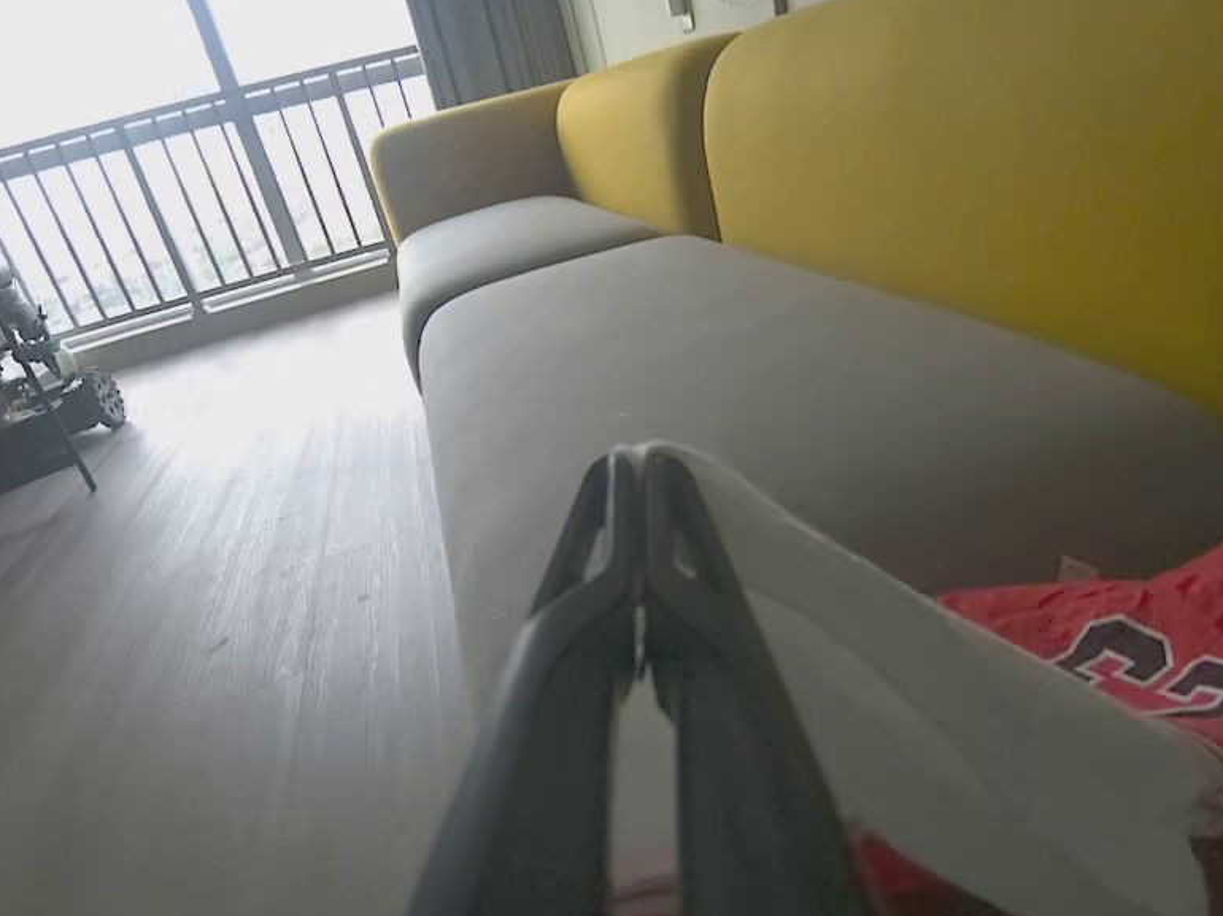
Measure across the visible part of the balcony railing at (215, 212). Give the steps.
Actual span ≈ 81.6 cm
Edge pixels: (186, 100), (235, 287)
Span in pixels = √((235 - 186)² + (287 - 100)²) = 193 px
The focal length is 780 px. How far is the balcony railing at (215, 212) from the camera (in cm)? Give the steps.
Distance from the camera = focal length · actual span / span in pixels = 780 · 81.6 / 193 = 329.8 cm
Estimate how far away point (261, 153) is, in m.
3.40
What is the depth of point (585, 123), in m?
2.18
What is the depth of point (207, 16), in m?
3.17
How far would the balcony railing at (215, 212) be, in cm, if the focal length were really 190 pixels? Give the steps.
Distance from the camera = focal length · actual span / span in pixels = 190 · 81.6 / 193 = 80.3 cm
